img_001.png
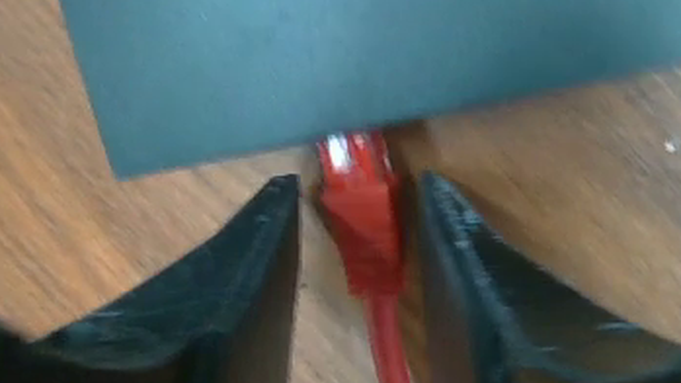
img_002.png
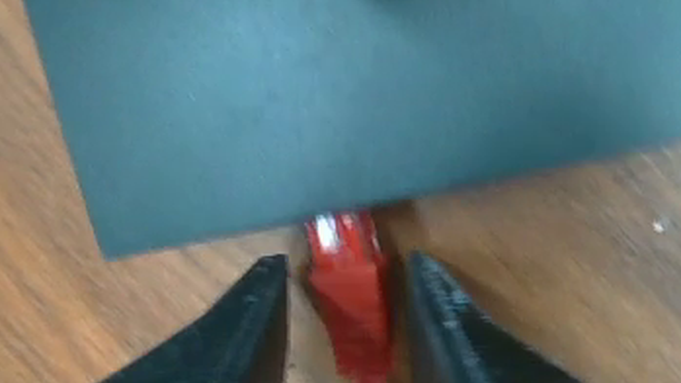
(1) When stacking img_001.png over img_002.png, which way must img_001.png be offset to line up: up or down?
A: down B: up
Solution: A
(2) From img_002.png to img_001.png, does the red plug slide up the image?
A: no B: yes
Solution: B
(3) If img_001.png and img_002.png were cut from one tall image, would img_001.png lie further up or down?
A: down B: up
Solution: A
